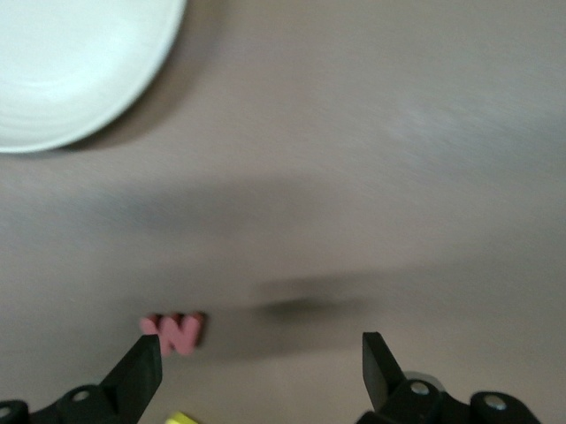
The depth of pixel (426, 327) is 20.7 cm.
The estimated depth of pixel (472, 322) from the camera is 20.5 cm.
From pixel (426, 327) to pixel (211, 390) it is 14.2 cm.
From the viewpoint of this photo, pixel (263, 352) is 21.5 cm away.
